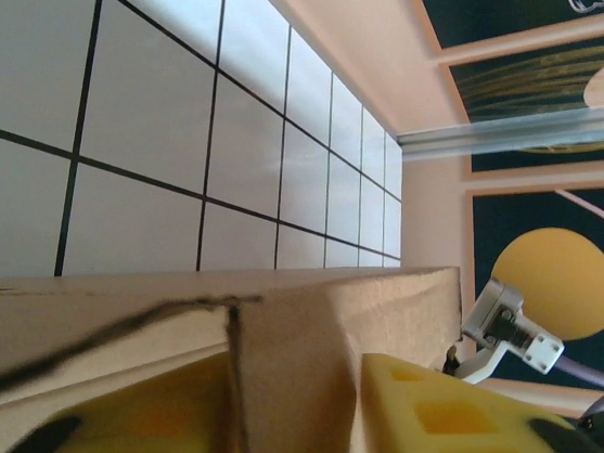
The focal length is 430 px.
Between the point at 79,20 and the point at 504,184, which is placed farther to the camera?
the point at 504,184

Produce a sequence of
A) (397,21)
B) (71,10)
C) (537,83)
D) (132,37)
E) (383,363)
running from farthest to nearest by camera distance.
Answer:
(537,83) > (397,21) > (132,37) > (71,10) > (383,363)

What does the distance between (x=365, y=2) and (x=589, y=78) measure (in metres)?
0.353

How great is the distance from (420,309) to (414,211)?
2.100 feet

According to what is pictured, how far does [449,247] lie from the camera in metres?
0.764

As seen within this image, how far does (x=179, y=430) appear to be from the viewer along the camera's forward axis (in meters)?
0.064

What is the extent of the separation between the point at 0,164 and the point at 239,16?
0.230 meters

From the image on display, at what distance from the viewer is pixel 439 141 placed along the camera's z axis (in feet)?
2.575

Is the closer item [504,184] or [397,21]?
[397,21]

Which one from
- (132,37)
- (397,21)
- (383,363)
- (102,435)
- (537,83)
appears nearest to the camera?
(102,435)

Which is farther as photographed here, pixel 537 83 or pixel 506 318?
pixel 537 83

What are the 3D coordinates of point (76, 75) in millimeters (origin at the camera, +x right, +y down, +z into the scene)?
(-118, -79, 219)

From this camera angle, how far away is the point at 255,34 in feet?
1.198

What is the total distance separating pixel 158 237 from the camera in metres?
0.266

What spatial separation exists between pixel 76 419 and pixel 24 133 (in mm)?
178

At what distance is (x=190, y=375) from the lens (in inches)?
3.08

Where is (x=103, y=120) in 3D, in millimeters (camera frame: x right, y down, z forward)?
(-110, -58, 233)

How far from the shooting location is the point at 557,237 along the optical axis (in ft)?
2.272

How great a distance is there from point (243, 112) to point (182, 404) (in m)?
0.306

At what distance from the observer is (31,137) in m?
0.199

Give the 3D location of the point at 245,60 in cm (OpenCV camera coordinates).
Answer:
(-4.7, -13.8, 35.1)

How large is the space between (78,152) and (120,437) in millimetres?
196

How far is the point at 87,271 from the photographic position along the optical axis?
0.223 meters
